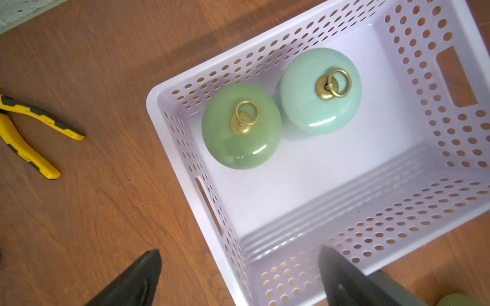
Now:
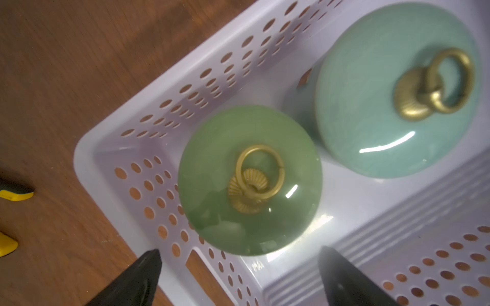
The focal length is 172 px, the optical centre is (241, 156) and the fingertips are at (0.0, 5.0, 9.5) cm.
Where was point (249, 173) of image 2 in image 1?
[242, 114]
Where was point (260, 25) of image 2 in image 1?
[257, 48]
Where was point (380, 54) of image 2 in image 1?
[310, 68]
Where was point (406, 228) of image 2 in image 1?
[350, 203]
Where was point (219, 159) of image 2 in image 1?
[226, 106]
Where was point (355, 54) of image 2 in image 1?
[299, 67]
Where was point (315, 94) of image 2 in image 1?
[280, 84]
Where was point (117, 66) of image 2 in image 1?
[164, 62]
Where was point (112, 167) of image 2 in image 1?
[163, 110]
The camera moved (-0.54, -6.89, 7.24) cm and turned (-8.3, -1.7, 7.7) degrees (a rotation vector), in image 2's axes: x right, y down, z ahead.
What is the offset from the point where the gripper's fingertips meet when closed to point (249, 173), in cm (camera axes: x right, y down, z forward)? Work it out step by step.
In image 1: (242, 114)
Lens distortion: small
Corrected for the turn = (242, 114) rotated by (8.3, 1.7, -7.7) degrees = (240, 86)
Shift in y = 86 − 173 = -87 px
Pixels from centre = 86 − 156 = -70 px
Depth = (focal length × move down − pixels from centre × move ahead) / shift = (172 × (-6.89) − (-70) × 7.24) / (-87) = (-1185.08 − (-506.8)) / (-87) = -678.28 / (-87) = 7.8 cm
Right of the camera = (x − centre x) × depth / focal length = (249 − 241) × 7.8 / 172 = 0.4 cm
Down from the camera = (y − centre y) × depth / focal length = (173 − 156) × 7.8 / 172 = 0.8 cm
Offset = (right, down, depth) − fingertips = (0.4, 0.8, 7.8) − (0.0, 5.0, 9.5) = (0.4, -4.2, -1.7) cm
If I closed now, would that point be between the fingertips? no
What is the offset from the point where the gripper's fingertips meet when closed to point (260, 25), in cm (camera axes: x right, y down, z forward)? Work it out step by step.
In image 1: (257, 48)
Lens distortion: small, but non-square pixels can throw off triangulation
Depth ≈ 9.5 cm
Right of the camera ≈ 1.1 cm
Down from the camera ≈ -6.8 cm
Offset = (right, down, depth) − fingertips = (1.1, -6.8, 9.5) − (0.0, 5.0, 9.5) = (1.1, -11.8, 0.0) cm
If I closed now, would that point be between the fingertips? no
